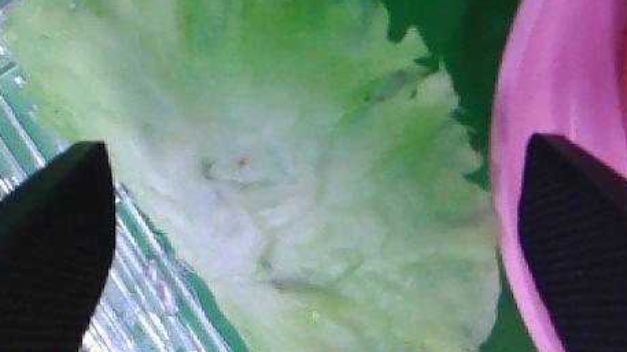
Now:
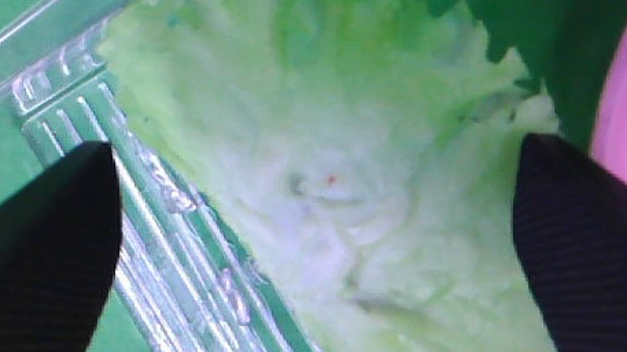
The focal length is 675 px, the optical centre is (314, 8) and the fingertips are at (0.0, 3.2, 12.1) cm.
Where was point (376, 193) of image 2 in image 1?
[287, 174]
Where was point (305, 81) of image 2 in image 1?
[212, 66]
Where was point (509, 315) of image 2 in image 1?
[418, 288]
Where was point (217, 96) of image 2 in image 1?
[125, 84]
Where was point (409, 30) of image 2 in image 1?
[313, 13]
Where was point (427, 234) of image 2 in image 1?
[336, 213]
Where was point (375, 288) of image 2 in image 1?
[288, 268]
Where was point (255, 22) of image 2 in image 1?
[159, 7]
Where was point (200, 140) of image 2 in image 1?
[112, 129]
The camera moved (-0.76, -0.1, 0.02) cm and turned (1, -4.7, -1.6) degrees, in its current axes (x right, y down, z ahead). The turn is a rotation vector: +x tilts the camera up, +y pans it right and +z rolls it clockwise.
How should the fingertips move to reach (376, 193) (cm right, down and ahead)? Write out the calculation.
In image 1: (287, 174)
Lens distortion: small
Corrected for the turn = (287, 174) rotated by (-1, 4.7, 1.6) degrees = (338, 186)
Shift in x = 338 - 376 = -38 px
Pixels from centre = 338 - 314 = 24 px
Depth = (focal length * move right - pixels from centre * move ahead) / shift = (675 * (-0.76) - 24 * 0.02) / (-38) = (-513 - 0.48) / (-38) = -513.48 / (-38) = 13.5 cm
Right of the camera = (x - centre x) * depth / focal length = (376 - 314) * 13.5 / 675 = 1.2 cm
Down from the camera = (y - centre y) * depth / focal length = (193 - 8) * 13.5 / 675 = 3.7 cm
From the fingertips = (right, down, depth) - fingertips = (1.2, 3.7, 13.5) - (0.0, 3.2, 12.1) = (1.2, 0.5, 1.4) cm
Would the fingertips close on that exact spot? maybe
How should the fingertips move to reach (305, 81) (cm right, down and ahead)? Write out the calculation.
In image 1: (212, 66)
Lens distortion: small
Corrected for the turn = (212, 66) rotated by (-1, 4.7, 1.6) degrees = (266, 75)
Shift in x = 266 - 305 = -39 px
Pixels from centre = 266 - 314 = -48 px
Depth = (focal length * move right - pixels from centre * move ahead) / shift = (675 * (-0.76) - (-48) * 0.02) / (-39) = (-513 - (-0.96)) / (-39) = -512.04 / (-39) = 13.1 cm
Right of the camera = (x - centre x) * depth / focal length = (305 - 314) * 13.1 / 675 = -0.2 cm
Down from the camera = (y - centre y) * depth / focal length = (81 - 8) * 13.1 / 675 = 1.4 cm
From the fingertips = (right, down, depth) - fingertips = (-0.2, 1.4, 13.1) - (0.0, 3.2, 12.1) = (-0.2, -1.8, 1.0) cm
Would the fingertips close on that exact spot? no
